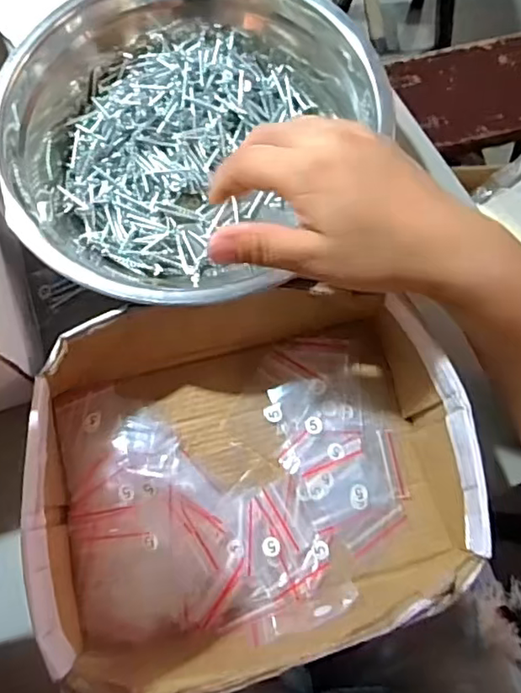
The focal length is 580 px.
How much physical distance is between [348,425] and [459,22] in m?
1.619

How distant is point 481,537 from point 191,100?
0.325 meters

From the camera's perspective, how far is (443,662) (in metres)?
0.506

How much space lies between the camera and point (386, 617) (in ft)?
0.941

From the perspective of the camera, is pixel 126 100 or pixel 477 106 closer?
pixel 126 100

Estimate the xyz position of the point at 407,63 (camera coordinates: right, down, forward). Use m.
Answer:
(0.203, -0.392, 0.787)

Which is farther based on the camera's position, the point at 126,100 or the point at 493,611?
the point at 493,611

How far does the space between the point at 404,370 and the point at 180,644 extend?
0.203 meters

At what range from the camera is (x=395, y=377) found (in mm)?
374

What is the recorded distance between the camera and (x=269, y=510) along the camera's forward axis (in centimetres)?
34.8

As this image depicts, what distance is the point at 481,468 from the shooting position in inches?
11.73

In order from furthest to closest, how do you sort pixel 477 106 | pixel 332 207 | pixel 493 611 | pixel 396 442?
1. pixel 477 106
2. pixel 493 611
3. pixel 396 442
4. pixel 332 207

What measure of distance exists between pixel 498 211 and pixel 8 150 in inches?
22.46

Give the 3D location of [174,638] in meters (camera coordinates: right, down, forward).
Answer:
(-0.048, 0.158, 0.327)

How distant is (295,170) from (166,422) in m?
0.177

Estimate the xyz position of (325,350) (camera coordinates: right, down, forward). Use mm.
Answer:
(41, 2, 374)

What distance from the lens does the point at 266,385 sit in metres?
0.373

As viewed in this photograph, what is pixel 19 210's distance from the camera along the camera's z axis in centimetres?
33.0

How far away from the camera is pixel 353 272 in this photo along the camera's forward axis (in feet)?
0.906

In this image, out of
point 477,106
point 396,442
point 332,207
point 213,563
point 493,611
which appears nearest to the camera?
point 332,207

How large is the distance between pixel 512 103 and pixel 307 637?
2.452 feet

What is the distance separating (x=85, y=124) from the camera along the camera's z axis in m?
0.399
